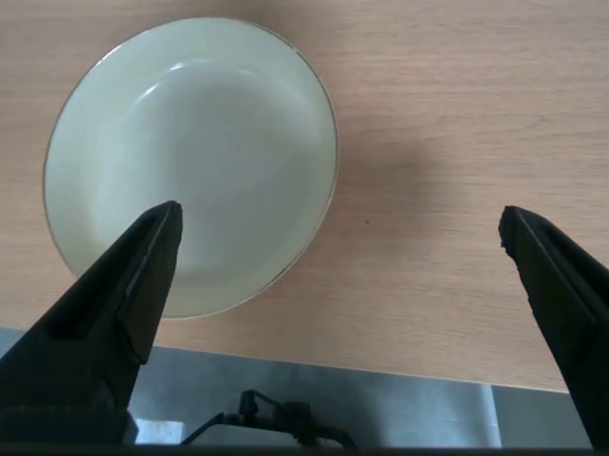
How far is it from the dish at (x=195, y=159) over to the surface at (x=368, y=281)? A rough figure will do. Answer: ~4 inches.
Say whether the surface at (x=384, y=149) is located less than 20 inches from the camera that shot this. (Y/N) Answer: Y.
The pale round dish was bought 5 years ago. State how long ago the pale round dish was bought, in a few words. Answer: 5 years ago
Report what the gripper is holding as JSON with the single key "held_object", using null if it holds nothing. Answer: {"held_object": null}
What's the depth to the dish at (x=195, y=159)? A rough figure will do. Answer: ~9 inches.
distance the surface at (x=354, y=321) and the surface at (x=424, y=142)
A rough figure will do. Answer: ~4 inches.
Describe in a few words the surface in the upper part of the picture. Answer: a light brown wood-grain tabletop
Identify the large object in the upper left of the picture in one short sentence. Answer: It is a round, pale off-white plate or shallow bowl with a thin dark rim.
